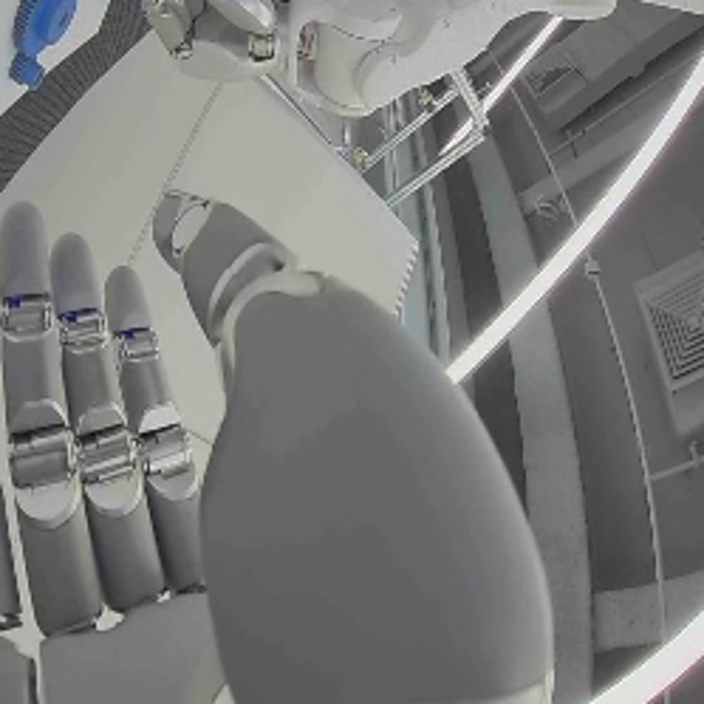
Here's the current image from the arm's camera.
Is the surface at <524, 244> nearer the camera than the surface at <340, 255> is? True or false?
false
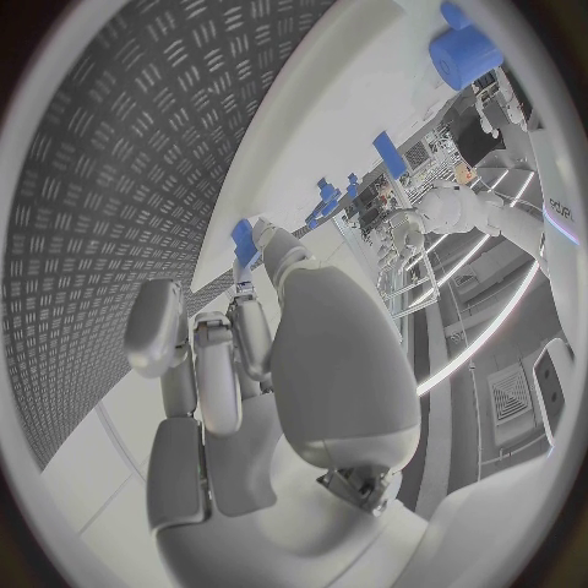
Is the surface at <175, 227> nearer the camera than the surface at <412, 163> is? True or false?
true
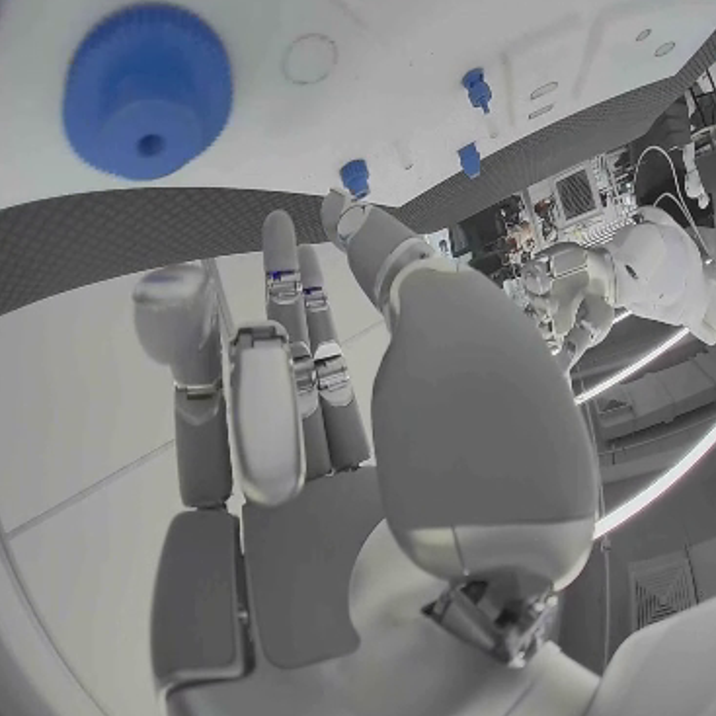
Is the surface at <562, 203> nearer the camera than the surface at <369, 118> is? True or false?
false
